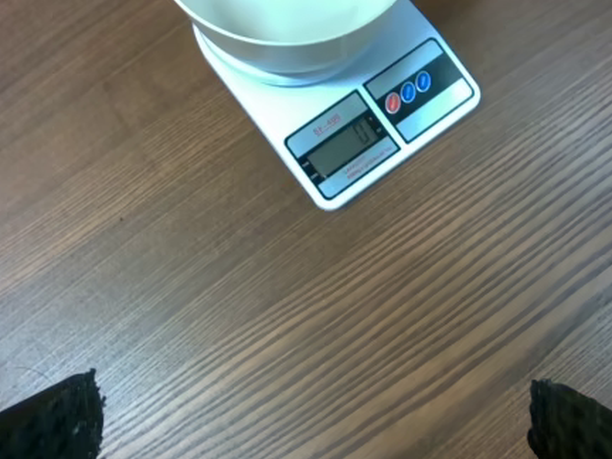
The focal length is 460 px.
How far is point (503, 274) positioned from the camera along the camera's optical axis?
1.090 ft

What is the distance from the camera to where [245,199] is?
0.349 meters

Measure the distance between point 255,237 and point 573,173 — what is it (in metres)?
0.247

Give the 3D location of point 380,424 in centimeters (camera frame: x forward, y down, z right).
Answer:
(31.7, 13.7, 5.2)

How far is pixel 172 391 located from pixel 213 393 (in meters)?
0.029

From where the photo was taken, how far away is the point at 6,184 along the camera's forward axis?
1.174 feet

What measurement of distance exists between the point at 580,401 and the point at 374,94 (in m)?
0.288

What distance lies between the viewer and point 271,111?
33.7cm

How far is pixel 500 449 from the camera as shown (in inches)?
12.25

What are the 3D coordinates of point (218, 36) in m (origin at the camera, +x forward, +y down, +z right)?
(0.264, -0.109, -0.049)

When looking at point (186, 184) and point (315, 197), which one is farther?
point (186, 184)

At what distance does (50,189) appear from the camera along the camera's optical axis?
356mm

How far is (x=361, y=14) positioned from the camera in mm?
344

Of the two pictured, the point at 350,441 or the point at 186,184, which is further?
the point at 186,184

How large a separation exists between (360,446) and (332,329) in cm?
8.3

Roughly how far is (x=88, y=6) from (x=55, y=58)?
0.051m

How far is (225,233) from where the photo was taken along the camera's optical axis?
34.5 centimetres

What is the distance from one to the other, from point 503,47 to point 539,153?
9.2 cm

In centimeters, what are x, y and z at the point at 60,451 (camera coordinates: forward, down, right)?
(8.3, 4.0, -4.4)

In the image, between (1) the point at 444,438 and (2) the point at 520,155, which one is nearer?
(1) the point at 444,438

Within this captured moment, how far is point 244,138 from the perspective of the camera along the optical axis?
35.7 centimetres
